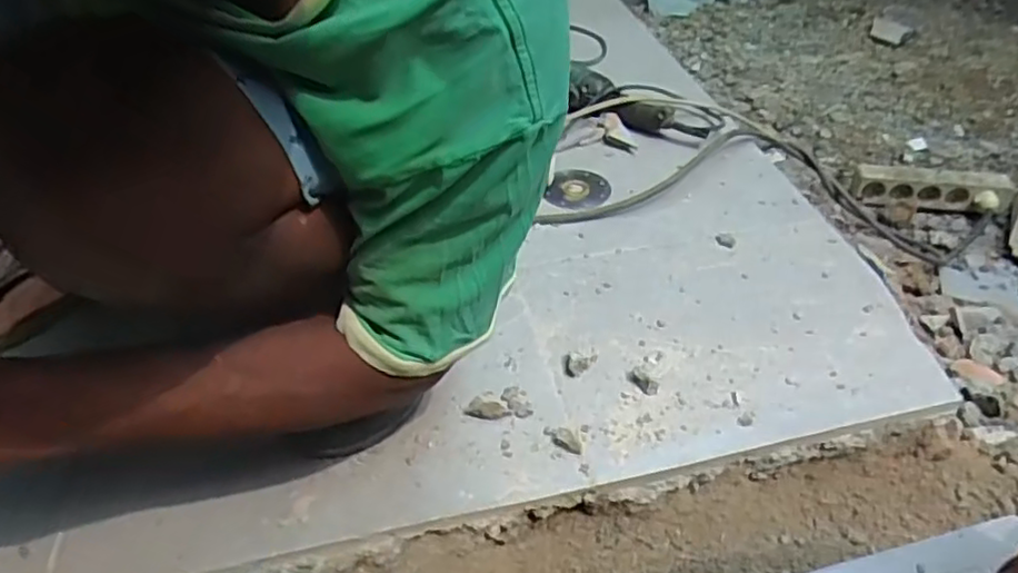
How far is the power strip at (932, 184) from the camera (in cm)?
122.3
